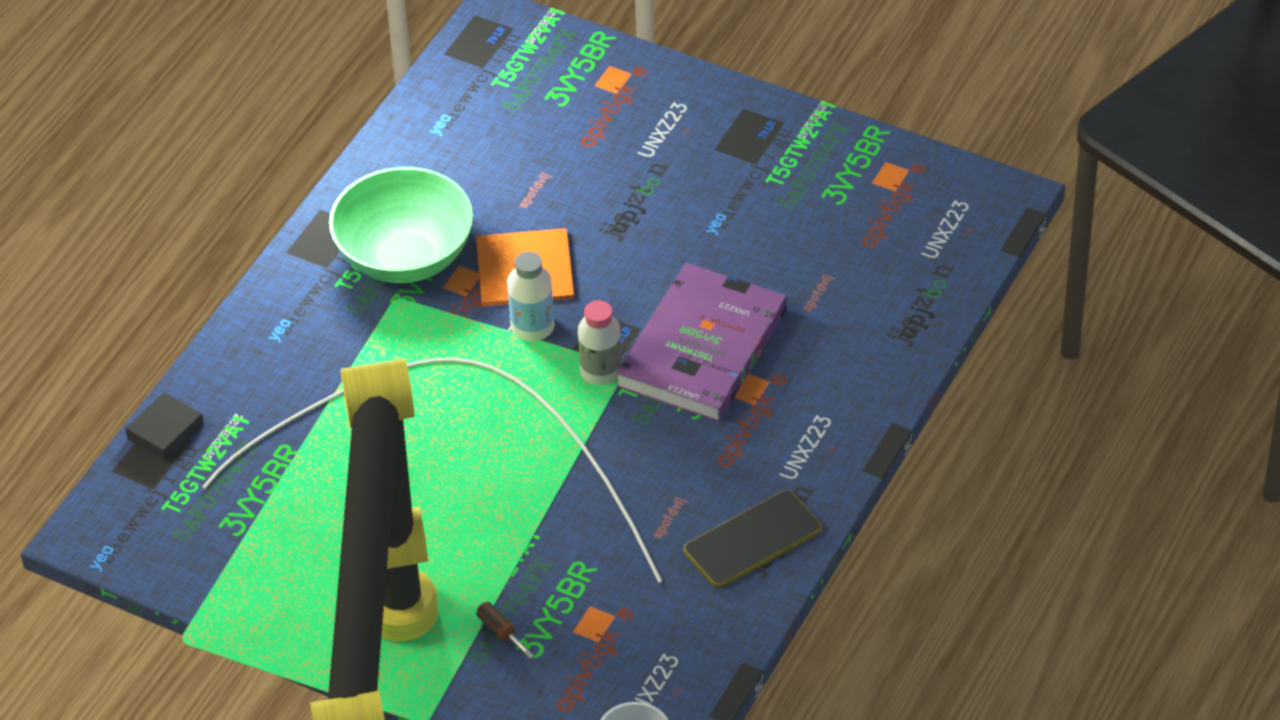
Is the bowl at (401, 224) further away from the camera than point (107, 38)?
No.
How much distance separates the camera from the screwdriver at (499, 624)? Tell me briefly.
The estimated depth of the screwdriver at (499, 624) from the camera is 3.85 meters.
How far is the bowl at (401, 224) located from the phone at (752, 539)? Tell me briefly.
The bowl at (401, 224) and the phone at (752, 539) sit about 0.62 meters from each other.
